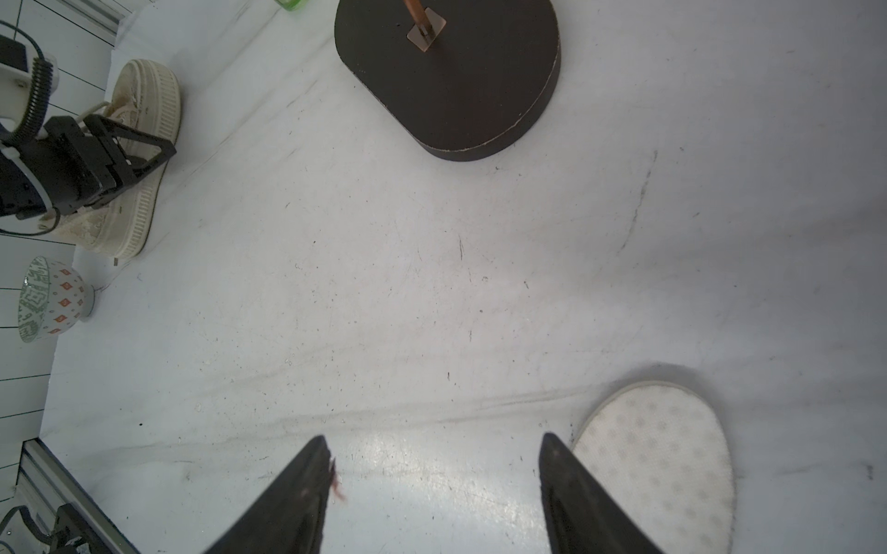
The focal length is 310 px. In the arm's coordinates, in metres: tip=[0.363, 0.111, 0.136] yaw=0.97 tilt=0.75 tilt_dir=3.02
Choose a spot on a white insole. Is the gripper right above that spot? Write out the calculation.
White insole: at (657, 460)
Spot straight below the gripper: (507, 393)
Offset right in the image ≈ 0.080 m
Offset up in the image ≈ -0.026 m
Image right, in the arm's axes = (cos(yaw), sin(yaw)) = (cos(0.97), sin(0.97)) = (0.565, 0.825)
Image up, in the arm's axes = (-sin(yaw), cos(yaw)) = (-0.825, 0.565)
Move = offset right × image right + offset up × image up = 0.080 × (0.565, 0.825) + (-0.026) × (-0.825, 0.565) = (0.067, 0.051) m
Goal = tip + move = (0.363, 0.111) + (0.067, 0.051) = (0.430, 0.162) m
Length of the move = √(0.067² + 0.051²) = 0.084 m
Lined up (within 0.02 m)? 0.084 ≥ 0.02, so no
